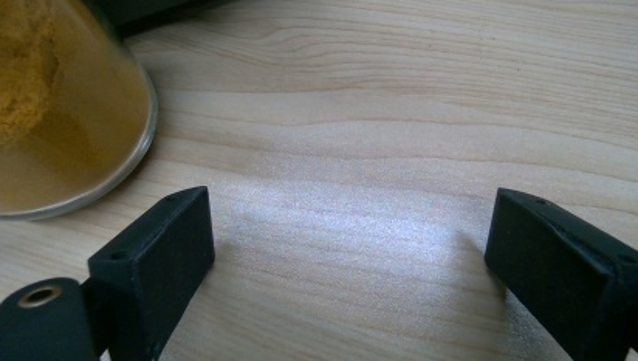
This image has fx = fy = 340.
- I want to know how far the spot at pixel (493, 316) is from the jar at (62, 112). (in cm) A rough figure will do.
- 10 centimetres
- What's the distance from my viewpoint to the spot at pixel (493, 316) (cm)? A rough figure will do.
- 7 centimetres
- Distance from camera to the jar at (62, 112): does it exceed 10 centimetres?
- no
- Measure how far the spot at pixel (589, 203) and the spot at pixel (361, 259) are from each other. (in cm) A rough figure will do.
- 6 centimetres
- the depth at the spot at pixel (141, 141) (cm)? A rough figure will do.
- 8 centimetres
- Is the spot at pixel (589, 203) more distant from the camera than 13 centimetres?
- no
